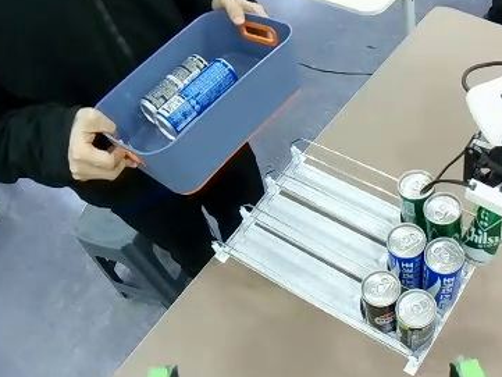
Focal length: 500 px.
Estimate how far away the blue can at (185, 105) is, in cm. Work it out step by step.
Physical size: about 13.9 cm
Opposite edges: (159, 129), (230, 66)
Apparent size = sqrt((230 - 159)^2 + (129 - 66)^2) = 95 px
Distance from the camera = focal length * physical size / apparent size = 500 * 13.9 / 95 = 73.2 cm
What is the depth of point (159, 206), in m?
1.00
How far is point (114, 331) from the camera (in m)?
1.77
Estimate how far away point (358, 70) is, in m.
2.29
